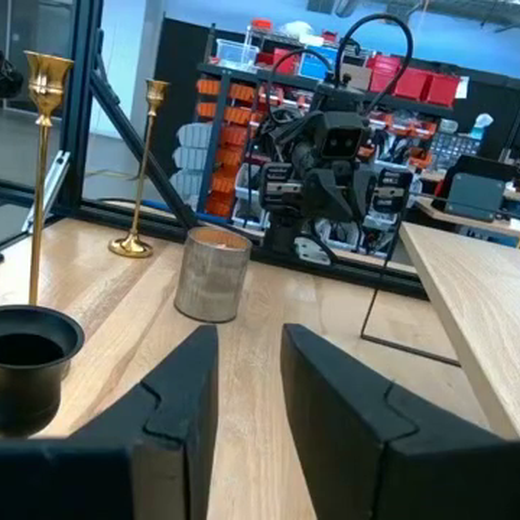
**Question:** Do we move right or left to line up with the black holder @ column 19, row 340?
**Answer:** left

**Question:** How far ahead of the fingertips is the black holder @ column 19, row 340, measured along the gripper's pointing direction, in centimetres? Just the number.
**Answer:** 2.8

